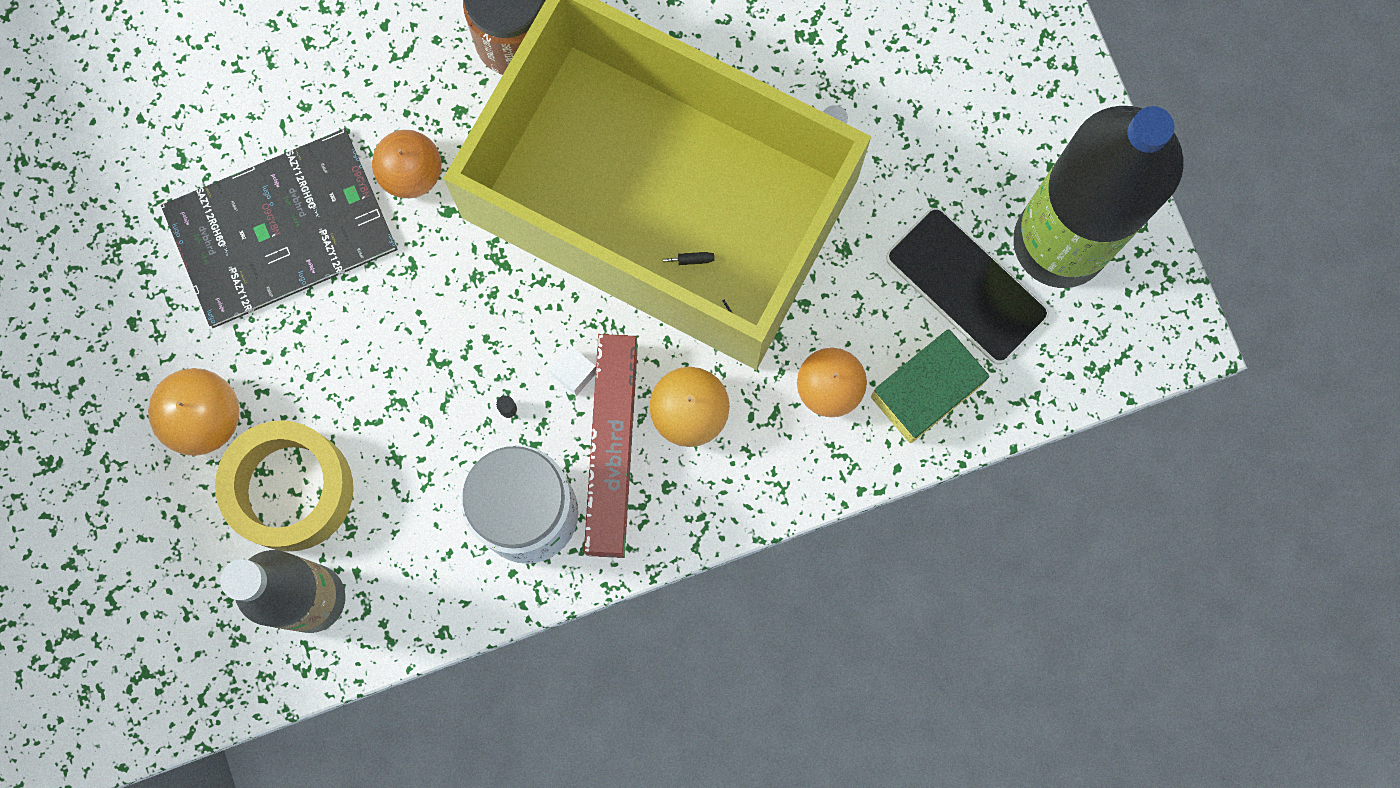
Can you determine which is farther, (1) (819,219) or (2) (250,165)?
(2) (250,165)

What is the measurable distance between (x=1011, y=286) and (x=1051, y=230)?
0.118 metres

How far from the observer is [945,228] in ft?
4.992

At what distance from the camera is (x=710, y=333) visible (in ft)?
4.780

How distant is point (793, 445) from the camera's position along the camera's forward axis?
4.902ft

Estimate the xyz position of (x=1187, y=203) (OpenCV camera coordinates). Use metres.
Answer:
(0.706, -0.276, 2.447)

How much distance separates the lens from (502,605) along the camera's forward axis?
1468mm

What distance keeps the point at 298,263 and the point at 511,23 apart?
11.33 inches

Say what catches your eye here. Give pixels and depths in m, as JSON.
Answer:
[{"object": "cube", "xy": [573, 370], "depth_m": 1.476}, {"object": "cap", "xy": [506, 406], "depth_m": 1.473}]

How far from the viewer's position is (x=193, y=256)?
1.512 m

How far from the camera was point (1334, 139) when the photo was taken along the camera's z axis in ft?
8.088

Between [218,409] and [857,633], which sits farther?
[857,633]

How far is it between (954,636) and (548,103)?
1.106 m

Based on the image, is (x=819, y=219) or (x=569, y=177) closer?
(x=819, y=219)

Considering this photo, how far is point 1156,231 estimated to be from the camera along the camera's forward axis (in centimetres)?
153.0

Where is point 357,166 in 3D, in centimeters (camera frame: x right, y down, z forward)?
(-30.9, -20.6, 152.8)

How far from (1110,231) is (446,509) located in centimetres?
61.1

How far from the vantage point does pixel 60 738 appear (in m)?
1.447
